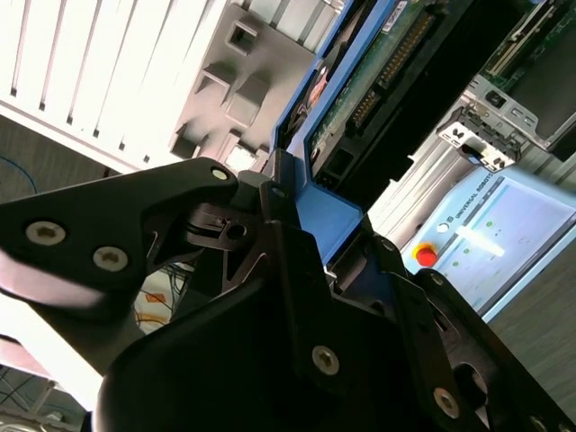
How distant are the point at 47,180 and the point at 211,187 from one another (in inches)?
68.07

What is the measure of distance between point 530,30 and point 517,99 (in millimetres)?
77

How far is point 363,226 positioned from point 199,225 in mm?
63

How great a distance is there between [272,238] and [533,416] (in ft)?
0.244

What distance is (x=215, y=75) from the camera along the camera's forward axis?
438 millimetres

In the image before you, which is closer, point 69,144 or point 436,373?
point 436,373

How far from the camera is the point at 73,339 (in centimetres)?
6.3

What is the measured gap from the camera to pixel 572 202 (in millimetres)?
519

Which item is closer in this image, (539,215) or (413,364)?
(413,364)

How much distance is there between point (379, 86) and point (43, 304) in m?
0.111

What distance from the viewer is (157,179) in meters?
0.093

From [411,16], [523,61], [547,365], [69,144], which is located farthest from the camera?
[547,365]

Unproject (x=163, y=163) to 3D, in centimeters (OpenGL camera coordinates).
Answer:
(-19.0, 7.8, -54.6)

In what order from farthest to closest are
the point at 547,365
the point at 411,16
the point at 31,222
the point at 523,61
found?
1. the point at 547,365
2. the point at 523,61
3. the point at 411,16
4. the point at 31,222

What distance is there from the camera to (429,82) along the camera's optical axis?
114mm

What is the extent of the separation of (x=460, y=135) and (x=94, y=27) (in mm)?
465

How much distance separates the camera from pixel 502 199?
516 mm

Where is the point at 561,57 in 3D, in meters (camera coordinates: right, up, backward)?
(0.305, 0.175, -0.392)

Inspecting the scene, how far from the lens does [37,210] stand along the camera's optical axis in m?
0.069

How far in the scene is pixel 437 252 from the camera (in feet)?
1.837

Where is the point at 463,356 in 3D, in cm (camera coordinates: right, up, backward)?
(5.2, -4.2, -10.3)

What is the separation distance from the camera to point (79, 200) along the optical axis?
0.076 metres

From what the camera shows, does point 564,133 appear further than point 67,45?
No
